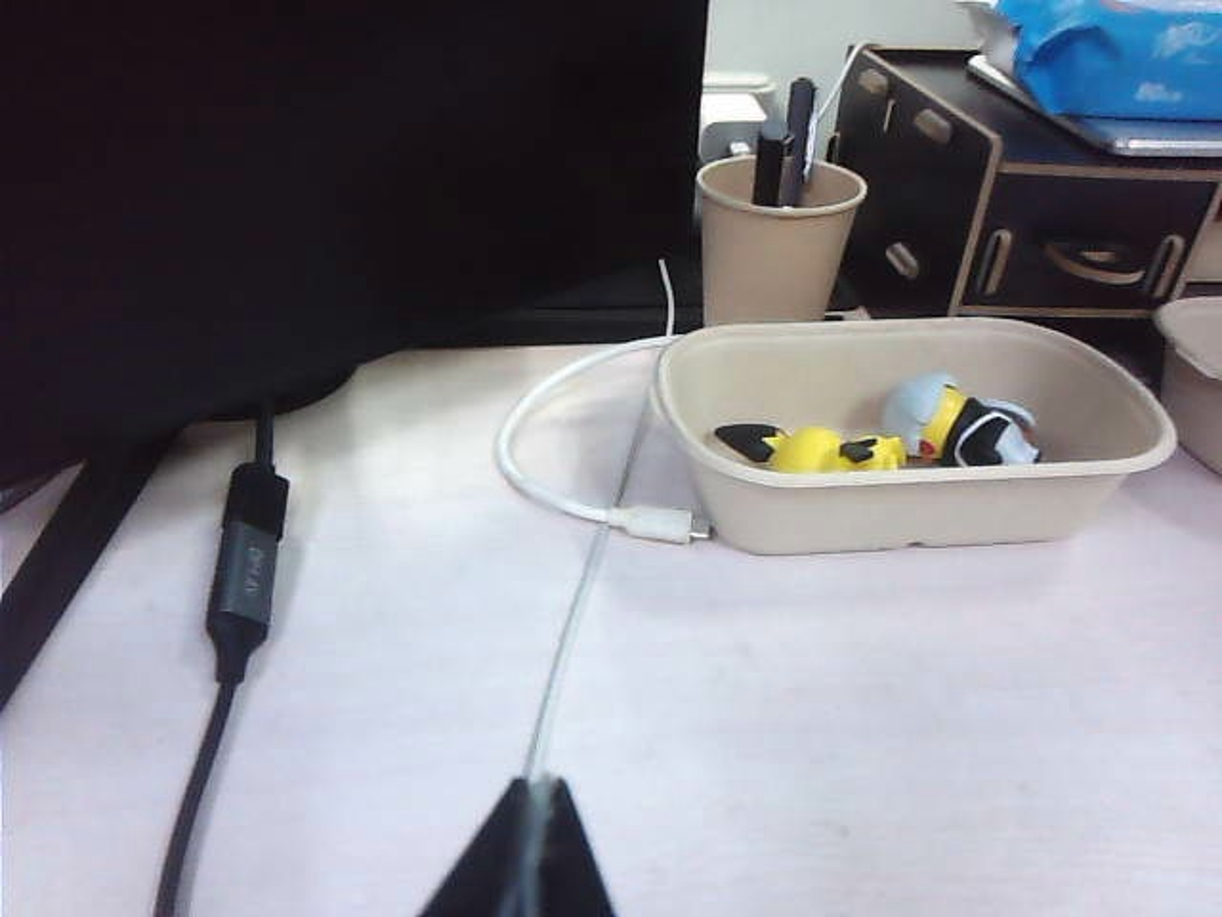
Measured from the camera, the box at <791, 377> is 38 centimeters away.
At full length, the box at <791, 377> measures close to 18 centimeters.
